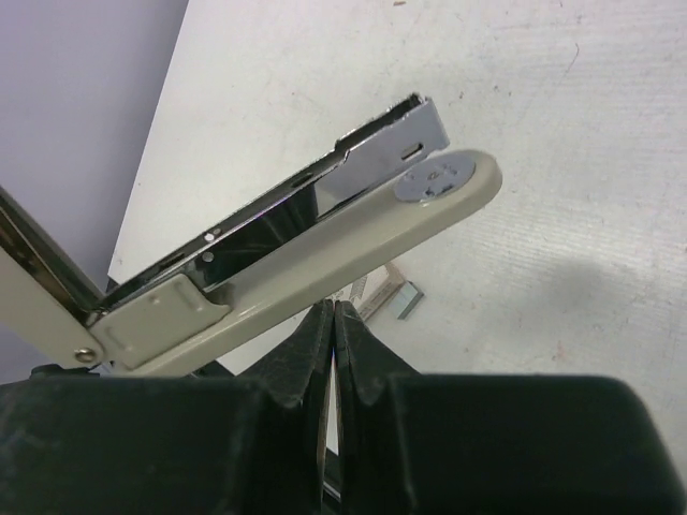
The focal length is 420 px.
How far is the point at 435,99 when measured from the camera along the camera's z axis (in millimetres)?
301

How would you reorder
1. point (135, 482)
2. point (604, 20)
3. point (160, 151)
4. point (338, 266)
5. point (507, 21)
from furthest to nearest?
1. point (160, 151)
2. point (507, 21)
3. point (604, 20)
4. point (338, 266)
5. point (135, 482)

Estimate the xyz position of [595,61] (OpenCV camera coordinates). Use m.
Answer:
(0.144, -0.110, 0.237)

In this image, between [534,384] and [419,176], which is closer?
[534,384]

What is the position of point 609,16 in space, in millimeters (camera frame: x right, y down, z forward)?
(151, -135, 236)

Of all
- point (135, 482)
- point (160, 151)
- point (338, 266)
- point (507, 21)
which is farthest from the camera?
point (160, 151)

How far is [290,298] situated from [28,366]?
0.661 meters

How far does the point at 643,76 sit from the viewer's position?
220 millimetres

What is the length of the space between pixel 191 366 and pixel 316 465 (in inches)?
3.81

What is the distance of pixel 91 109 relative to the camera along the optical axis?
592 mm

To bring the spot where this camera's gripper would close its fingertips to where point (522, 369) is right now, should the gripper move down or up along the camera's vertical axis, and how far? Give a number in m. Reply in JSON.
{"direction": "down", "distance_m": 0.044}

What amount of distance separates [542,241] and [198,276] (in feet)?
0.620

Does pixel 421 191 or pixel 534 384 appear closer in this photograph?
pixel 534 384

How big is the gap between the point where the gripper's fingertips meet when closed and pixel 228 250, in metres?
0.041

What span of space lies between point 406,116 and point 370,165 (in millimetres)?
19

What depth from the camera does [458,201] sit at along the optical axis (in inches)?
4.92

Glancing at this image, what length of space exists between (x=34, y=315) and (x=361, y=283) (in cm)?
19.4

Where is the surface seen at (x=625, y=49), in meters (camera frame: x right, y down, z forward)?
(0.155, -0.112, 0.228)

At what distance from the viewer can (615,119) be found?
0.225 meters

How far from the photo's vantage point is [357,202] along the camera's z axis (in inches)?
5.76

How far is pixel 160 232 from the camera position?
52.8cm

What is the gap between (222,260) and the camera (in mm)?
141

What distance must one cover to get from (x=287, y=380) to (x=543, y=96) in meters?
0.249

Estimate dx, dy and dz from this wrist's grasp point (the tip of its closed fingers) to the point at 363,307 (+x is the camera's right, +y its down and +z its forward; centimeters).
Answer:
(1.8, 1.7, 14.2)

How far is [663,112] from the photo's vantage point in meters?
0.212

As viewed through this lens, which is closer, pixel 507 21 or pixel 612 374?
pixel 612 374

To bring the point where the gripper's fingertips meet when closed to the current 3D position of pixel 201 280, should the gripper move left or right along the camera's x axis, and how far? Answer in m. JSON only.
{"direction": "left", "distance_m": 0.044}
